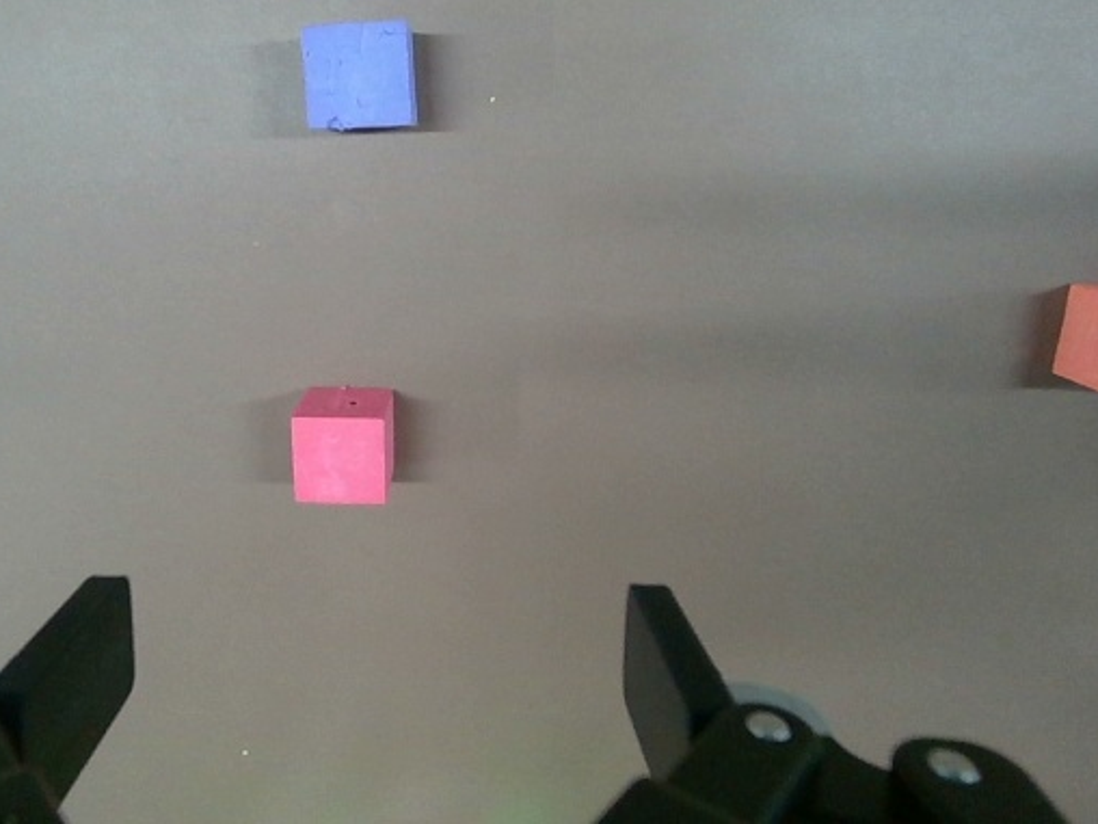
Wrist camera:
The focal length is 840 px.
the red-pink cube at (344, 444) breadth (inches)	2.6
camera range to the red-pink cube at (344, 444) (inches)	21.0
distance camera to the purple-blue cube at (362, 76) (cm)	48.0
